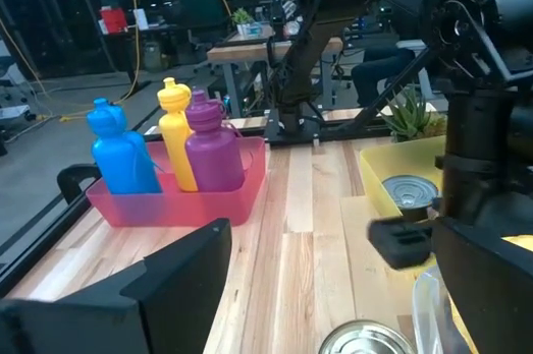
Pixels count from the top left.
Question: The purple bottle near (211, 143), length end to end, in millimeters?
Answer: Around 144 millimeters.

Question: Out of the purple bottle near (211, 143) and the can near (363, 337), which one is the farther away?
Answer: The purple bottle.

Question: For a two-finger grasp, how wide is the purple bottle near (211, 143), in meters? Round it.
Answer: Around 0.07 meters.

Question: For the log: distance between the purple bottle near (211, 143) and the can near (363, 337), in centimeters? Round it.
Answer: Around 30 centimeters.

